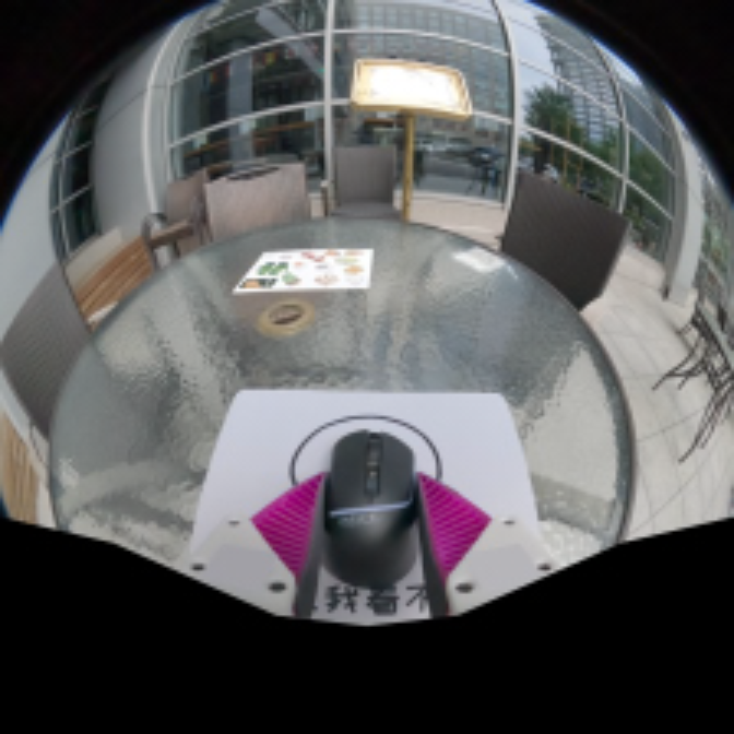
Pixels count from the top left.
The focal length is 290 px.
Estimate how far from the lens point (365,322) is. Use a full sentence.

The depth at point (365,322) is 34.6 cm.

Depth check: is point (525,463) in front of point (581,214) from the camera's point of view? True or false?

true

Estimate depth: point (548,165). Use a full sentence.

The distance between the lens and point (548,165) is 194.8 cm.

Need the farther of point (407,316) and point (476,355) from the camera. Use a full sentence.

Of the two, point (407,316) and point (476,355), the farther is point (407,316).

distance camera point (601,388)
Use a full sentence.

The depth of point (601,388) is 26.2 cm.

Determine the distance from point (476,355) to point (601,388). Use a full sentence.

Point (601,388) lies at a distance from point (476,355) of about 17.5 cm.

